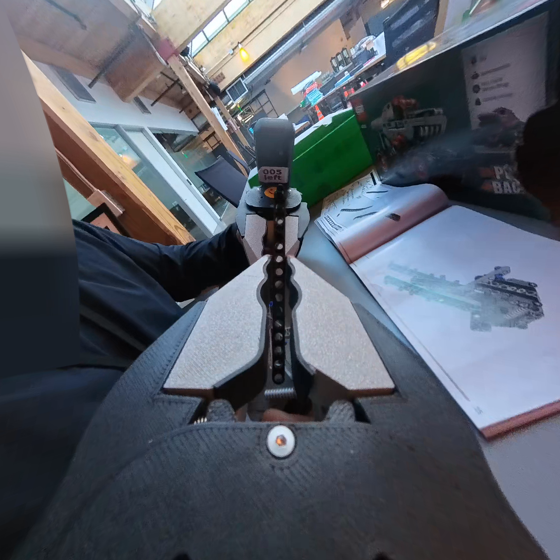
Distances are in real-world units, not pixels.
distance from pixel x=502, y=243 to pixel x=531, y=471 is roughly 6.4 inches
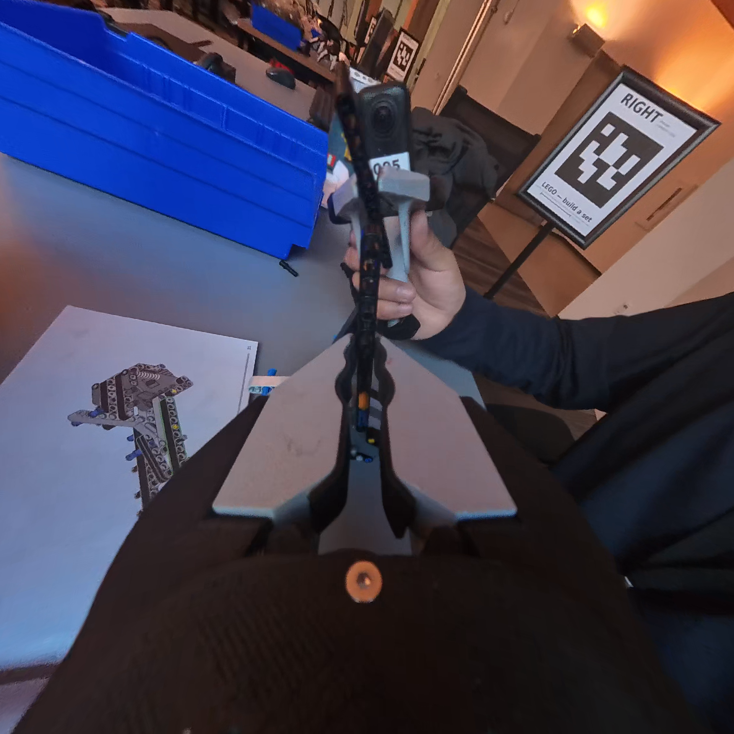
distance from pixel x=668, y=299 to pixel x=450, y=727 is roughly 120.3 inches
